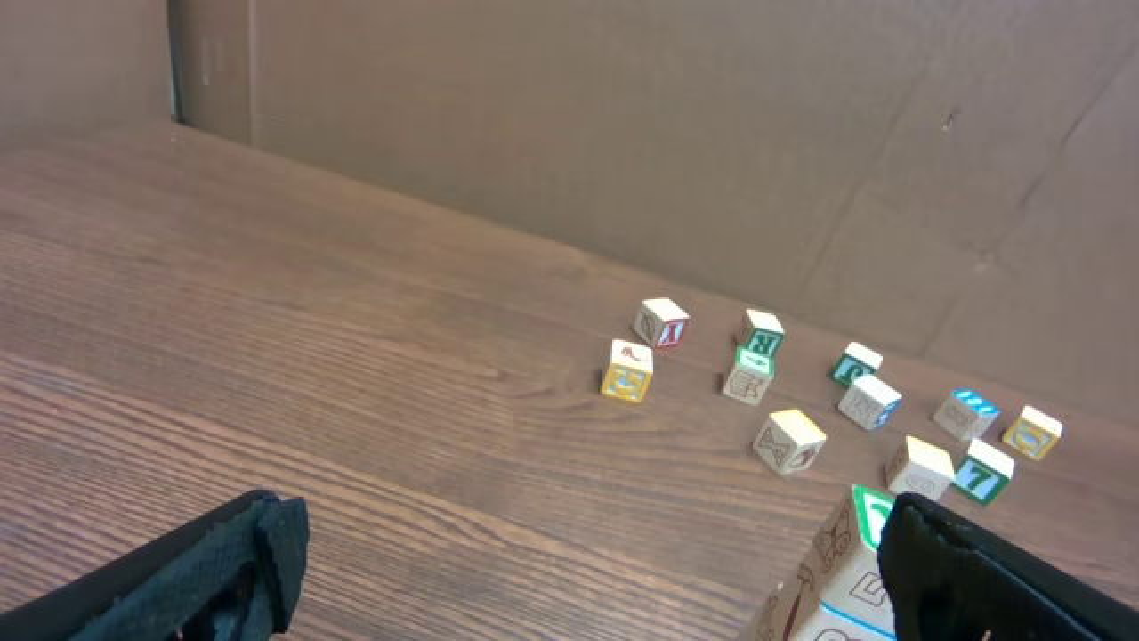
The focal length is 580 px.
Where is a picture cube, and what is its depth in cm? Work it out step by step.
Pixel: (662, 319)
Edges: (639, 314), (682, 332)
Apparent size = sqrt((682 - 639)^2 + (332 - 314)^2) = 47 px
Actual size ≈ 3.9 cm
Depth = focal length * actual size / apparent size = 580 * 3.9 / 47 = 48.1 cm
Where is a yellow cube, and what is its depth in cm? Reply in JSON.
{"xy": [1034, 433], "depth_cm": 48.1}
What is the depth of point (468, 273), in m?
0.519
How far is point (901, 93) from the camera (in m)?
0.503
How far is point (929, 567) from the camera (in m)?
0.077
